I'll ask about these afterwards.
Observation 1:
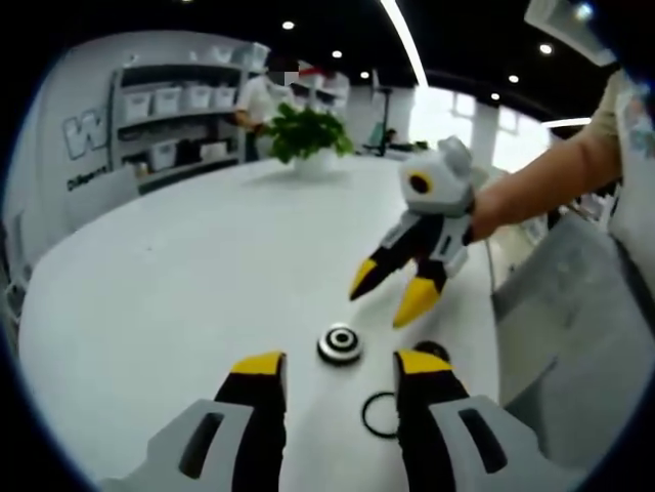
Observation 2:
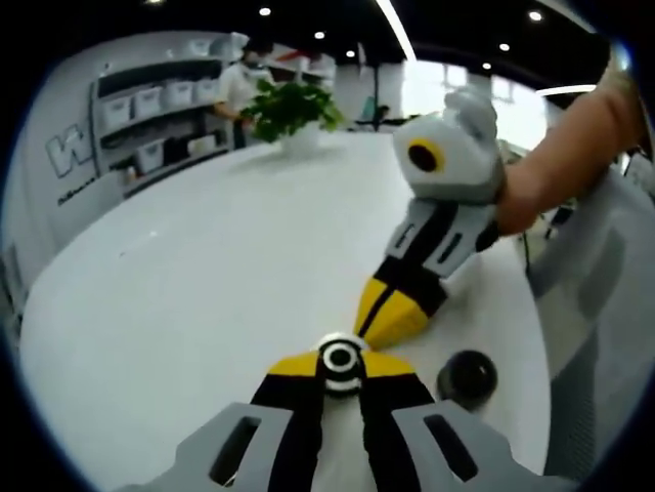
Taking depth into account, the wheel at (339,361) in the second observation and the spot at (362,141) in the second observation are 42.1 in apart.
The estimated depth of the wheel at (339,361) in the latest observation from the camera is 4.7 in.
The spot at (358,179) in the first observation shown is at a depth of 32.7 in.
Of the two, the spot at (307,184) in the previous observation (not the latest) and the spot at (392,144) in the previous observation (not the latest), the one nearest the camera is the spot at (307,184) in the previous observation (not the latest).
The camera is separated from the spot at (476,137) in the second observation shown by 4.1 in.
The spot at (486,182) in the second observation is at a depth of 4.3 in.
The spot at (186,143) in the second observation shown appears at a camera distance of 59.7 in.
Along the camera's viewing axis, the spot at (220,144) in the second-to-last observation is 76.7 in out.
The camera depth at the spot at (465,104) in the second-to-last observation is 128.2 in.
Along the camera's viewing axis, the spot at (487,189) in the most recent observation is 4.5 in out.
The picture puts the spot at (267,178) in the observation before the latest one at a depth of 30.9 in.
